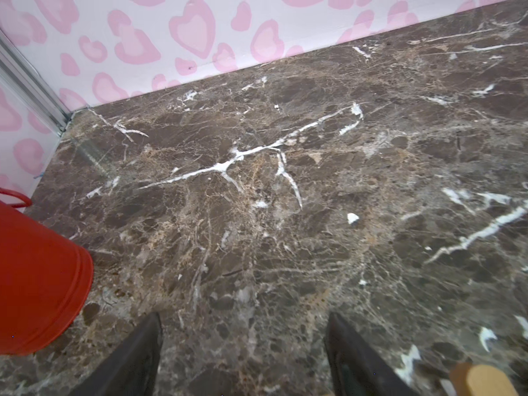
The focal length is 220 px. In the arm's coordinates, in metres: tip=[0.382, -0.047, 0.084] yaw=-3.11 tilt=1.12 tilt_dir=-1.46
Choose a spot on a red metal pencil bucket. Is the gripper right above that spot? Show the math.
Red metal pencil bucket: pixel (13, 275)
Spot straight below the gripper: (260, 342)
Offset right in the picture ≈ -0.158 m
Offset up in the picture ≈ 0.033 m
Picture right, in the arm's axes = (cos(yaw), sin(yaw)) = (cos(-3.11), sin(-3.11)) = (-1.000, -0.032)
Picture up, in the arm's axes = (-sin(yaw), cos(yaw)) = (0.032, -1.000)
Move = offset right × picture right + offset up × picture up = -0.158 × (-1.000, -0.032) + 0.033 × (0.032, -1.000) = (0.159, -0.028) m
Target = tip + move = (0.382, -0.047) + (0.159, -0.028) = (0.541, -0.075) m
Length of the move = √(0.159² + (-0.028)²) = 0.161 m
Lined up (within 0.02 m)? 0.161 ≥ 0.02, so no
